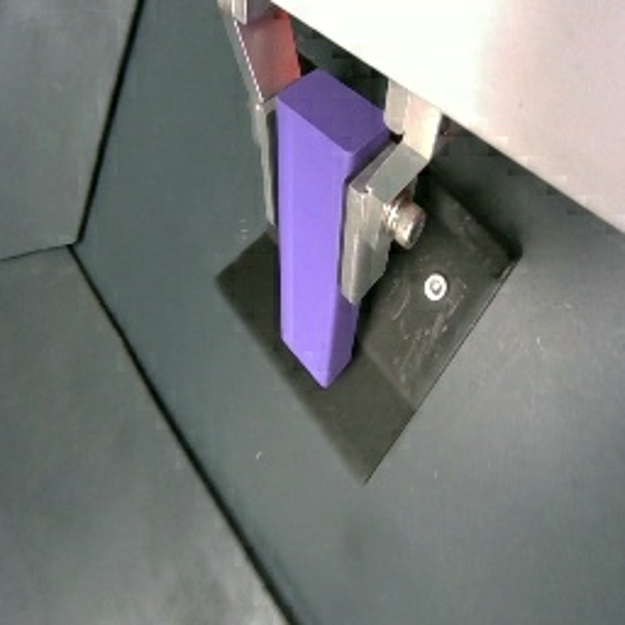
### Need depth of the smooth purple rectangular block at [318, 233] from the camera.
~14.1 cm

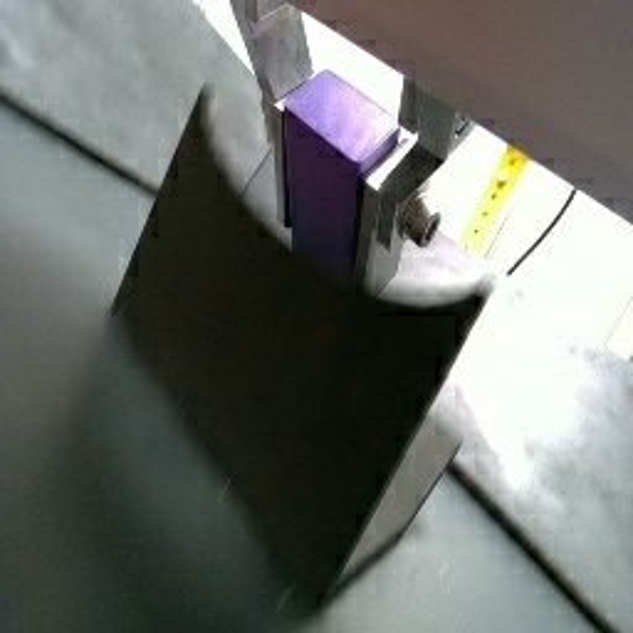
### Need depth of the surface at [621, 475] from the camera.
~29.1 cm

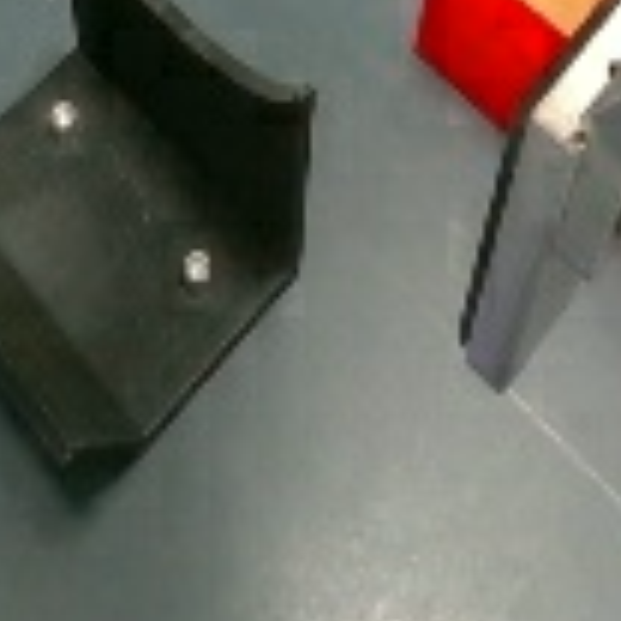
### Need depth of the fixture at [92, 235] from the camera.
~33.7 cm

